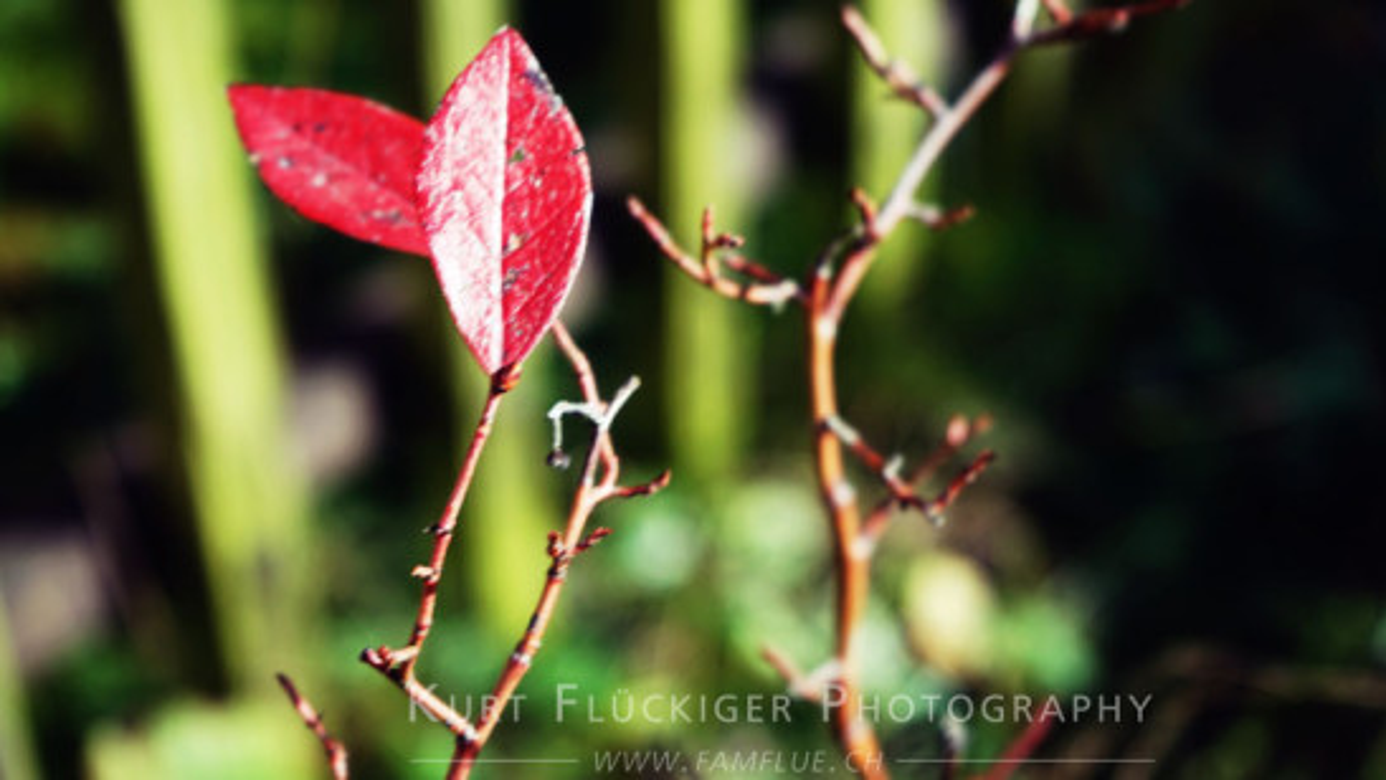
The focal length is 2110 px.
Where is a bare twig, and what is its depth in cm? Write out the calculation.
Pixel: (442, 543)
Edges: (394, 679), (510, 365)
Size in pixels = sqrt((510 - 394)^2 + (679 - 365)^2) = 335 px
Physical size ≈ 3.9 cm
Depth = focal length * physical size / size in pixels = 2110 * 3.9 / 335 = 24.6 cm
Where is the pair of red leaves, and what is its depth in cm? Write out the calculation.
Pixel: (444, 186)
Edges: (231, 87), (584, 251)
Size in pixels = sqrt((584 - 231)^2 + (251 - 87)^2) = 389 px
Physical size ≈ 4.7 cm
Depth = focal length * physical size / size in pixels = 2110 * 4.7 / 389 = 25.5 cm
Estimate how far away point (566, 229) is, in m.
0.250
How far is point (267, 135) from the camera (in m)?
0.280
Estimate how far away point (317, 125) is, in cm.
28.1
